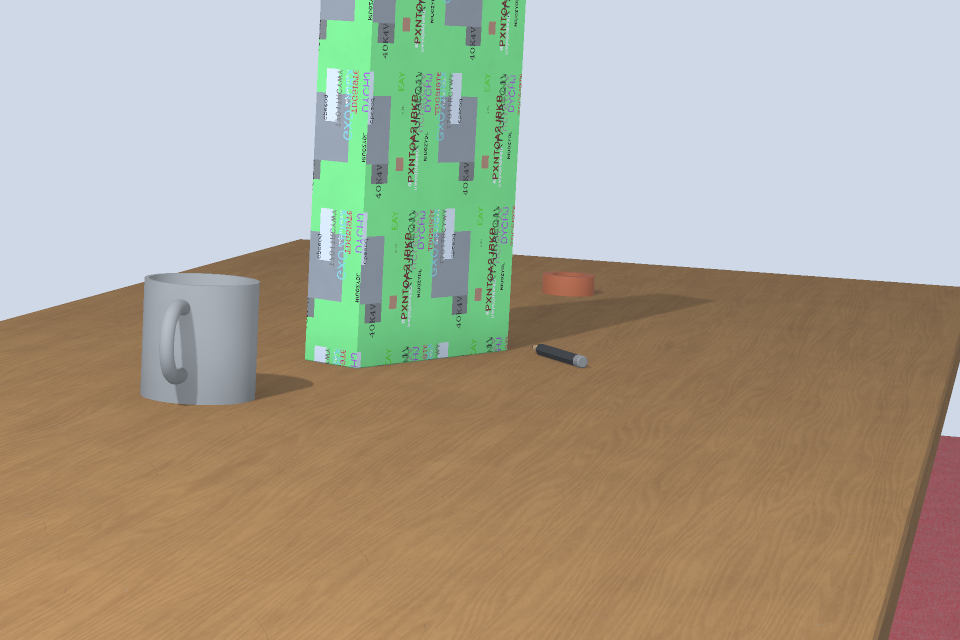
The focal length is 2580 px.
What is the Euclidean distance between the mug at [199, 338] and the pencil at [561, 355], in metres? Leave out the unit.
0.39
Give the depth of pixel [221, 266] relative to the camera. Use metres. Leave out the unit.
2.62
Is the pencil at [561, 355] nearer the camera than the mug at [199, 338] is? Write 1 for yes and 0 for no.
0
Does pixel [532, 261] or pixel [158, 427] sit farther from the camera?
pixel [532, 261]
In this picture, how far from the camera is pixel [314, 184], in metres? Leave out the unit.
1.95
